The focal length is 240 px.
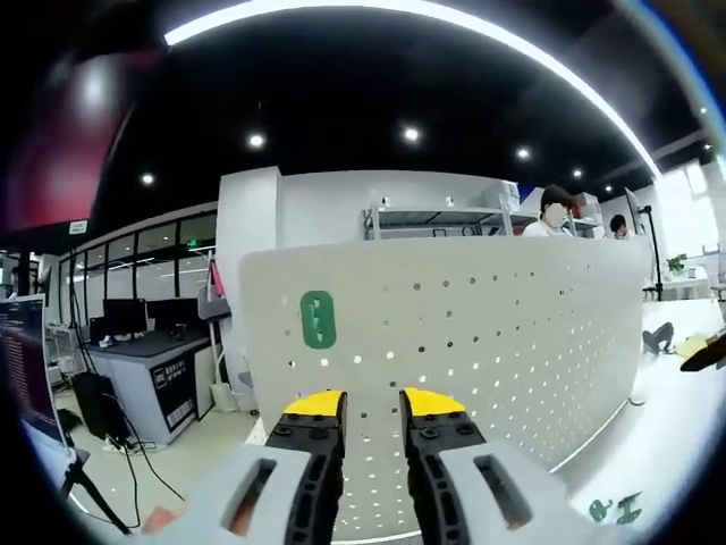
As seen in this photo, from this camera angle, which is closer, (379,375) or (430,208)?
(379,375)

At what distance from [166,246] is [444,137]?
4311 mm

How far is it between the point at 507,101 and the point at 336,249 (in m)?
3.084

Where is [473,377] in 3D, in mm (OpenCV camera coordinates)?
(95, 90, 190)

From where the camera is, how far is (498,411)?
191mm

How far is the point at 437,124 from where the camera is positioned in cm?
239.0

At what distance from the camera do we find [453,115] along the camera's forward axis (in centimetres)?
222.2

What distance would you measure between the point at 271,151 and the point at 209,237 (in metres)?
1.487

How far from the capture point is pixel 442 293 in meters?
0.190

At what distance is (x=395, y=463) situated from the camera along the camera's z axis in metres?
0.176

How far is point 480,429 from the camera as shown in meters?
0.188

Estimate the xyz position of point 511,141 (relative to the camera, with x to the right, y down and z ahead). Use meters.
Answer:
(2.007, -1.931, 2.551)

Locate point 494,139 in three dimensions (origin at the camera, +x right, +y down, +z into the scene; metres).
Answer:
(1.703, -1.893, 2.549)

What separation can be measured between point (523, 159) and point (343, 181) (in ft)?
9.354

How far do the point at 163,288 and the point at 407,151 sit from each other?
4042 millimetres

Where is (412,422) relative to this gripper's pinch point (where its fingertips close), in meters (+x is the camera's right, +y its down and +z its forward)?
(0.018, 0.000, -0.053)

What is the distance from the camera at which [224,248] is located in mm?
2175

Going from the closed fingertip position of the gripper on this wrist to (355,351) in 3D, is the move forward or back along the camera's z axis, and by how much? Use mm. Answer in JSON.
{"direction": "forward", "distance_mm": 55}

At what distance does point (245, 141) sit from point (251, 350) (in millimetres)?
3065

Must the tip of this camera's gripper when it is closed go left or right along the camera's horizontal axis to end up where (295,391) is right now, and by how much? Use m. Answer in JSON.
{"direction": "left", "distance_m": 0.056}

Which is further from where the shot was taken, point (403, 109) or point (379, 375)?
point (403, 109)

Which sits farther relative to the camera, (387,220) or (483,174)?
(483,174)

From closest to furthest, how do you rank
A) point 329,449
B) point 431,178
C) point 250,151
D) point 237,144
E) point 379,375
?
point 329,449 < point 379,375 < point 237,144 < point 250,151 < point 431,178

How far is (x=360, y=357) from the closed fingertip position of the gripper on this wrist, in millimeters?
56

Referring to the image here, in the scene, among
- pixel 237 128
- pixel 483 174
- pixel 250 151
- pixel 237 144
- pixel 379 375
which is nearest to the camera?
pixel 379 375

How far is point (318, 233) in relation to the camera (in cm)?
262.8

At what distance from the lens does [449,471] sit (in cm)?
4.5
